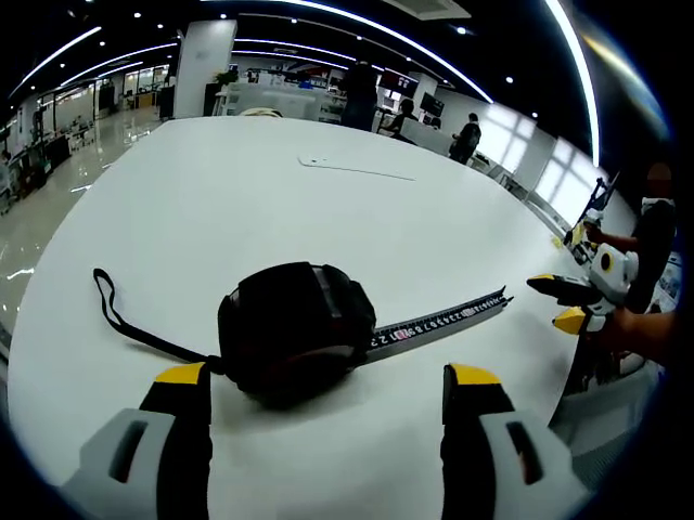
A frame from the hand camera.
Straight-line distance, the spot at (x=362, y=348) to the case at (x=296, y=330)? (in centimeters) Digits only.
4.7

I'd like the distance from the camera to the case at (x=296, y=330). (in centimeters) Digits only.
8.8

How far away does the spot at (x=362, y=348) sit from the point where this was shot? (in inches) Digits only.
4.7

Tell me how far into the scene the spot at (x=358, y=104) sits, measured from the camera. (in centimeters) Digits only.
234.7

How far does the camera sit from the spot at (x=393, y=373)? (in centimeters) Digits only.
16.3

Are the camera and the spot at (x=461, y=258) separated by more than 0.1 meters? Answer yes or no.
Yes

